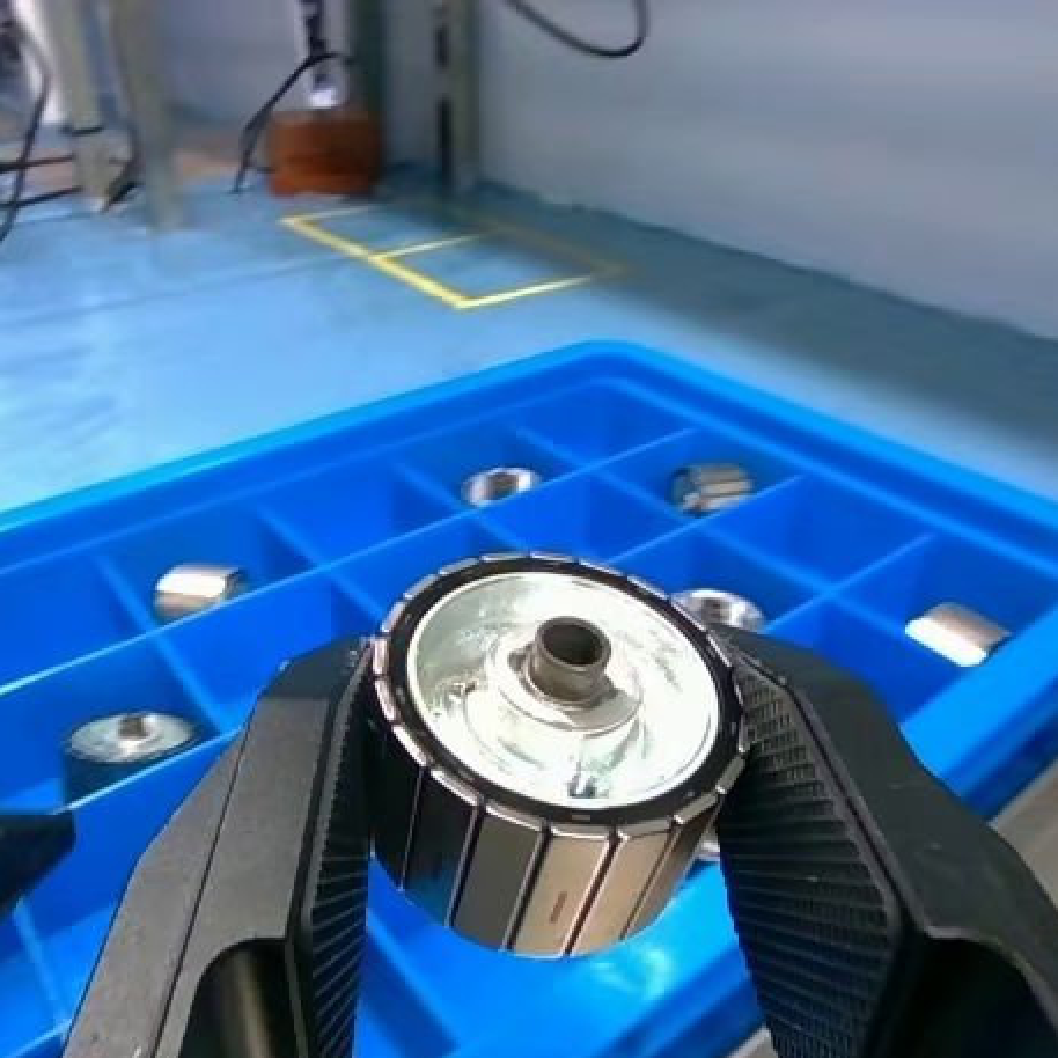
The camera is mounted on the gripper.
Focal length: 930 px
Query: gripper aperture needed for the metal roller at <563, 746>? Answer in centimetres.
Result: 3.3 cm or so.
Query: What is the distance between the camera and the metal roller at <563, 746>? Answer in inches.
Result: Depth: 3.2 in.
